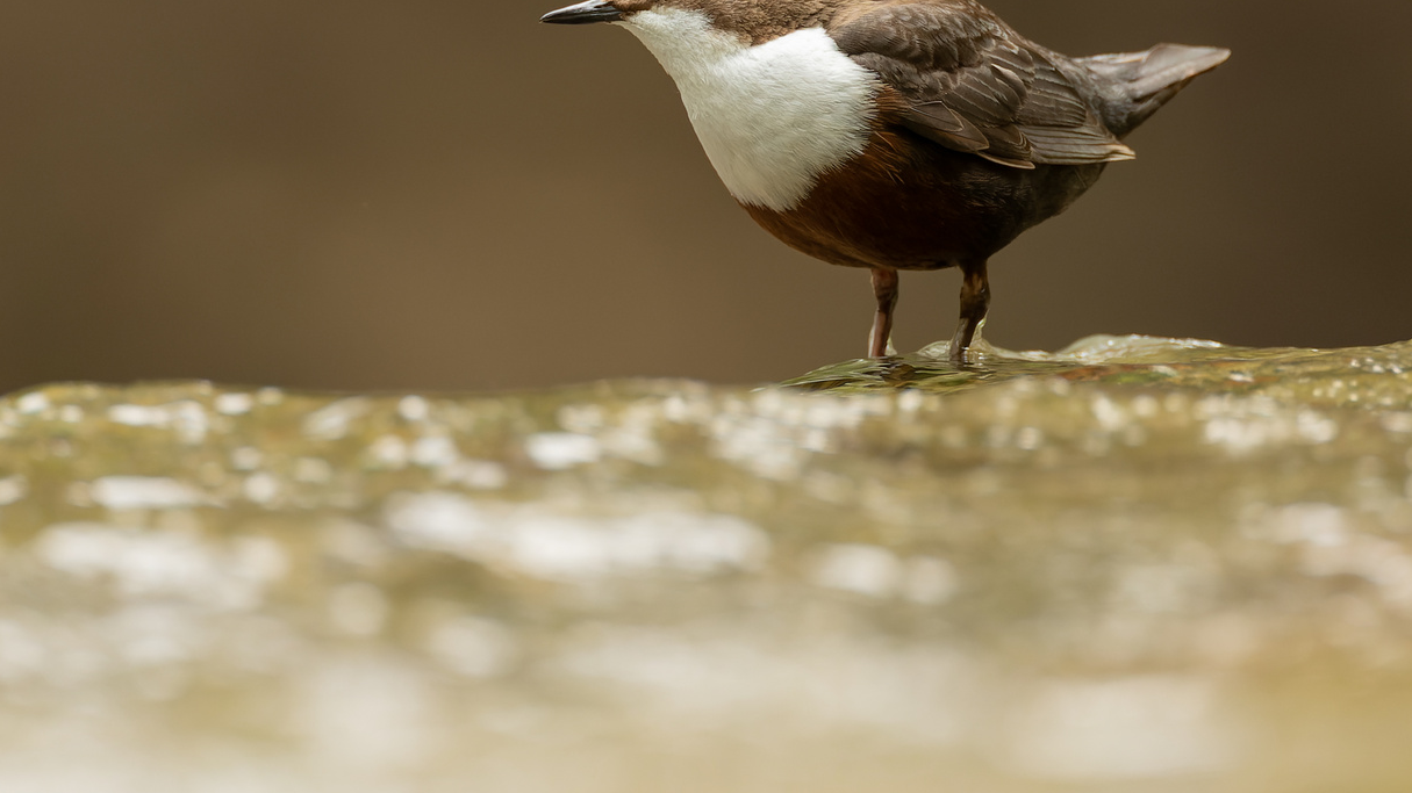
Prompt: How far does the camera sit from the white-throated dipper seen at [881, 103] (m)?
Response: 0.612 m

